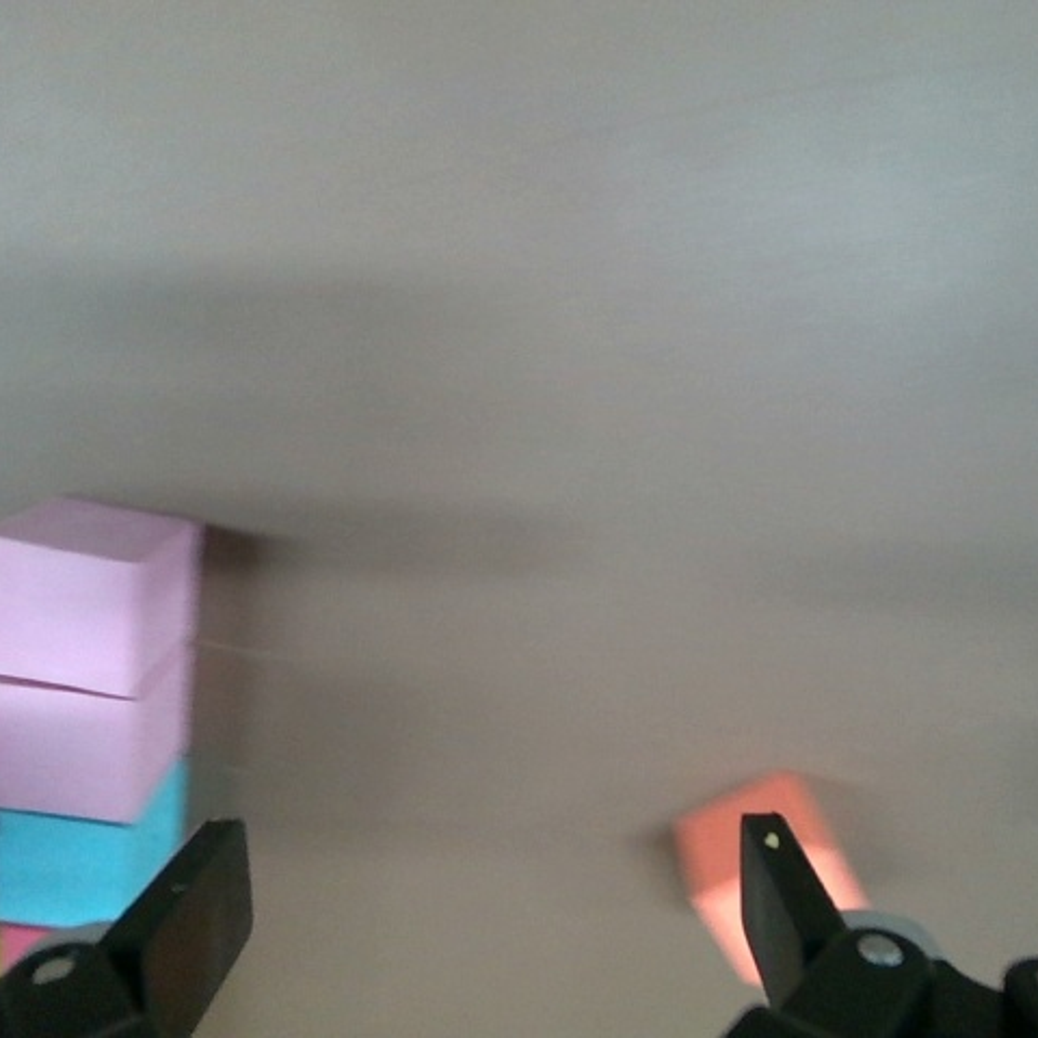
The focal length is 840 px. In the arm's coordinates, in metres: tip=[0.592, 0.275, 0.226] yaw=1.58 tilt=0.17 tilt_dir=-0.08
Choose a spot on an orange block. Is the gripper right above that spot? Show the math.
Orange block: at (716, 850)
Spot straight below the gripper: (530, 511)
Error right in the image ≈ 0.086 m
Error up in the image ≈ -0.158 m
Image right, in the arm's axes = (cos(yaw), sin(yaw)) = (cos(1.58), sin(1.58)) = (-0.009, 1.000)
Image up, in the arm's axes = (-sin(yaw), cos(yaw)) = (-1.000, -0.009)
Move = error right × image right + error up × image up = 0.086 × (-0.009, 1.000) + (-0.158) × (-1.000, -0.009) = (0.157, 0.087) m
Goal = tip + move = (0.592, 0.275) + (0.157, 0.087) = (0.749, 0.362) m
Distance to move = √(0.157² + 0.087²) = 0.179 m
Lined up (within 0.02 m)? 0.179 ≥ 0.02, so no
